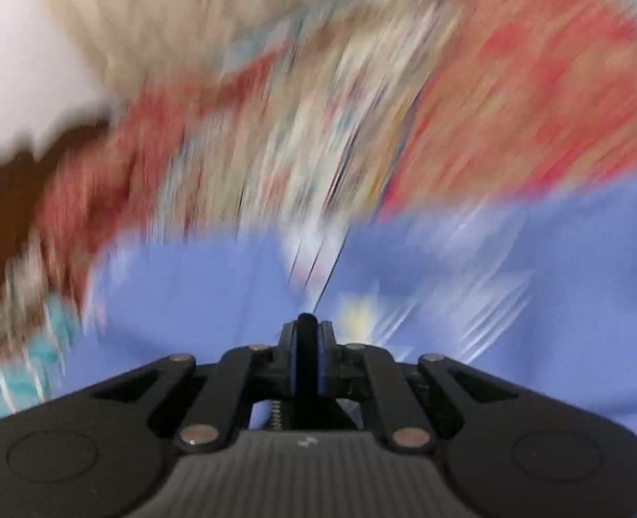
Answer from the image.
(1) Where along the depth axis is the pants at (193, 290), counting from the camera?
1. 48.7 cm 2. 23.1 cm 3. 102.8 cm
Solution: 1
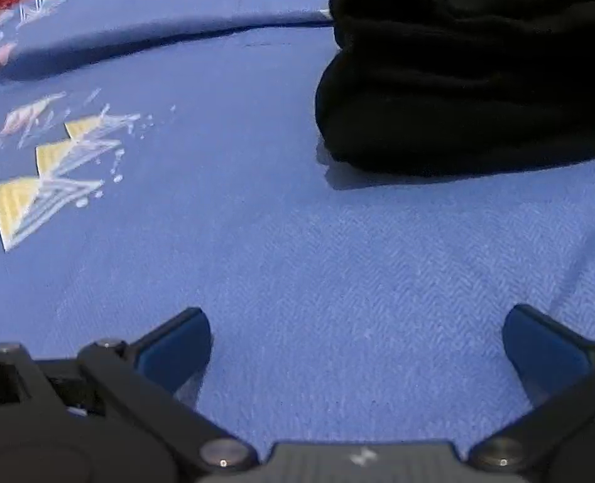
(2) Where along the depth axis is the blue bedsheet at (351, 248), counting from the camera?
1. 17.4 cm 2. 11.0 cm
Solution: 1
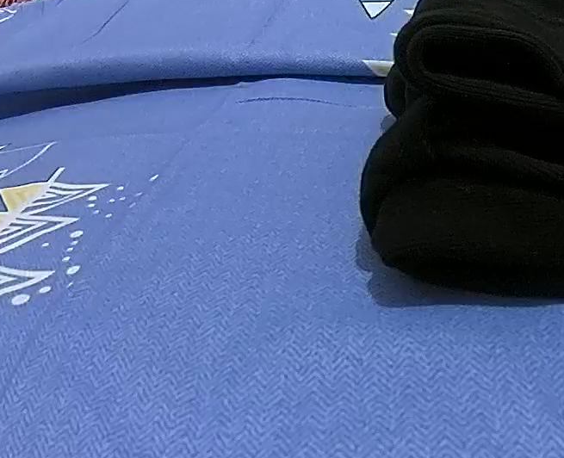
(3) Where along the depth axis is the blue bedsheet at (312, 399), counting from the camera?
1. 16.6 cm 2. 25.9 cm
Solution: 1
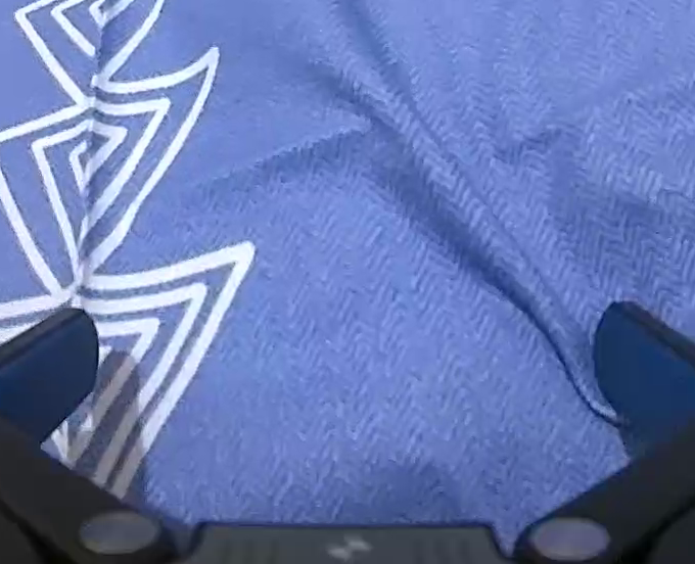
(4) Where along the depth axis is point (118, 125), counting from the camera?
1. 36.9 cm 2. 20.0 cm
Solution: 2
